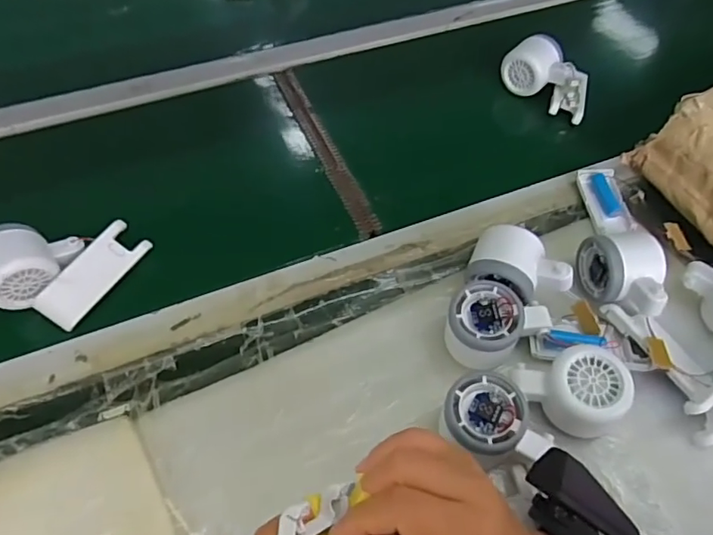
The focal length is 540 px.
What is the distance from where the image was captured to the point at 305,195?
0.65m

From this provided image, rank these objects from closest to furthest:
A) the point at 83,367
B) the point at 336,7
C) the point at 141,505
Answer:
the point at 141,505 → the point at 83,367 → the point at 336,7

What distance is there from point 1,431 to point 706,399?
0.53 m

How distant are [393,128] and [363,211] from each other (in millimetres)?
305

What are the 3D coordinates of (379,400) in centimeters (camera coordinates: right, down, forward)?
(1.9, 10.8, 43.5)

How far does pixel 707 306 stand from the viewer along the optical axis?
0.46 meters

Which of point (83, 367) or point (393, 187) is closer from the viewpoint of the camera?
point (83, 367)

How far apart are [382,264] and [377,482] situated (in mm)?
256

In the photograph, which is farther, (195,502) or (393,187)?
(393,187)

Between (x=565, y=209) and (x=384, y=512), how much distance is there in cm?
37.9

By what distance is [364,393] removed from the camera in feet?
1.44

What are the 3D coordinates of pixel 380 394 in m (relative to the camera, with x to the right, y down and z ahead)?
(0.020, 0.103, 0.437)

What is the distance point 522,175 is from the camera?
68.9 centimetres

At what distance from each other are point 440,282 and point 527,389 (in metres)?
0.12

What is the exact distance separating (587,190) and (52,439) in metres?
0.53

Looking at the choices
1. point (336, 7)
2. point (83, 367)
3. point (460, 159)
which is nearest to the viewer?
point (83, 367)

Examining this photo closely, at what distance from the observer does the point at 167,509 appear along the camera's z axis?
38.0cm

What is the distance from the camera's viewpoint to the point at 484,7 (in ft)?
2.46

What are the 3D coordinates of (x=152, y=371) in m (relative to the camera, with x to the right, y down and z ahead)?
(-0.167, 0.085, 0.445)

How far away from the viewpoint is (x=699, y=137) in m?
0.50

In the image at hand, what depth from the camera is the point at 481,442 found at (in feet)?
1.20

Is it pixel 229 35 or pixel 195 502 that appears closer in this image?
pixel 195 502

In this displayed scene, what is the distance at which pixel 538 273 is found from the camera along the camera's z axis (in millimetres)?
434
